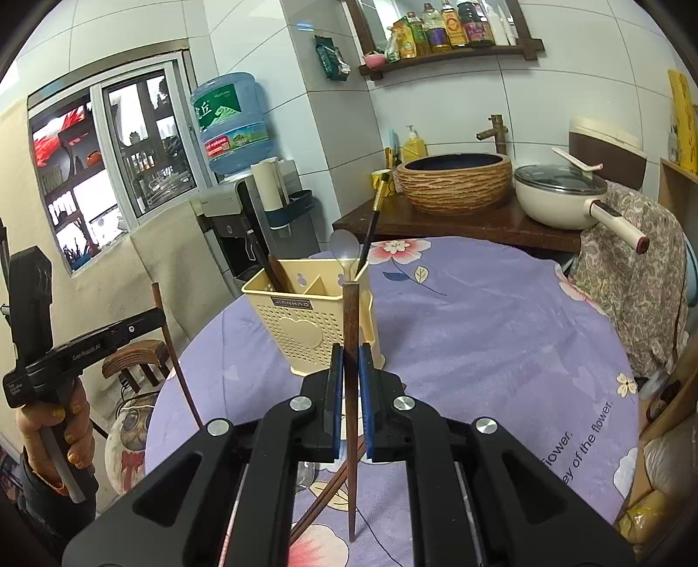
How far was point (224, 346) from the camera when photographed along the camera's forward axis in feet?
1.52

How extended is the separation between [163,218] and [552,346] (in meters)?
1.23

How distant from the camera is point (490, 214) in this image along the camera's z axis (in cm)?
68.3

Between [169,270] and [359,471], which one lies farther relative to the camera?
[169,270]

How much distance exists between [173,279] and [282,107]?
80.6 cm

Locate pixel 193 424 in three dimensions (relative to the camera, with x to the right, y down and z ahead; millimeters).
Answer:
(-237, 218, 316)

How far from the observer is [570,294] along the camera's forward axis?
0.32 m

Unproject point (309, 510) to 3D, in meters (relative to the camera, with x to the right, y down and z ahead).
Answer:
(-0.039, 0.232, 0.195)

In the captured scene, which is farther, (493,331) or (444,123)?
(444,123)

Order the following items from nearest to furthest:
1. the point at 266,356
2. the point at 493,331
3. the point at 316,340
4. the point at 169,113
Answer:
the point at 316,340
the point at 493,331
the point at 266,356
the point at 169,113

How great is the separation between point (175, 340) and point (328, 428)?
3.876 feet

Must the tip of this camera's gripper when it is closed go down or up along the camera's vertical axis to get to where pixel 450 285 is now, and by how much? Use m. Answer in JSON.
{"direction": "up", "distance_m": 0.028}

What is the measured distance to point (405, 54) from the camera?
0.73 metres

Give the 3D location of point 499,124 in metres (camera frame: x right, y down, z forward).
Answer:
(0.528, -0.551, 0.712)

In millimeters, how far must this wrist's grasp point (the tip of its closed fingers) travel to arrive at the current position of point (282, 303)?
169

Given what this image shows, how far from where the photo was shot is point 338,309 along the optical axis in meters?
0.25

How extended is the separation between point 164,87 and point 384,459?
1.43 metres

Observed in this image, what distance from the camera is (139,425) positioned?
41.5 centimetres

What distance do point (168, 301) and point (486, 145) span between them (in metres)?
1.43

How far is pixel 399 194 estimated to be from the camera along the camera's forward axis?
105.1cm

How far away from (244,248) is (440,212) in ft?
2.62

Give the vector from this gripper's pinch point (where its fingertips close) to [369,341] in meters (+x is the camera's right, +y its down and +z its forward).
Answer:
(0.025, 0.037, 0.192)

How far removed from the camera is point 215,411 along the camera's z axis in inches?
13.17

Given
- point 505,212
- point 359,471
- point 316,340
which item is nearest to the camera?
point 359,471

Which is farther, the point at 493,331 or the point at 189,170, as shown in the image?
the point at 189,170

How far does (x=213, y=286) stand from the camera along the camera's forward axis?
1094mm

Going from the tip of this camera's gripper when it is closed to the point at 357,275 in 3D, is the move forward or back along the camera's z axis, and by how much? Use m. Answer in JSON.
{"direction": "forward", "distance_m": 0.141}
